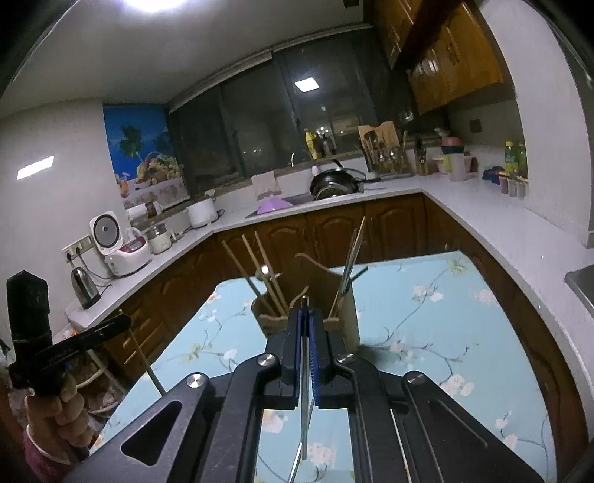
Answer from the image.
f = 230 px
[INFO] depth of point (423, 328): 0.323 m
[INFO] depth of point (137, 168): 1.418 m
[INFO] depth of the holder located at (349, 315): 0.286 m
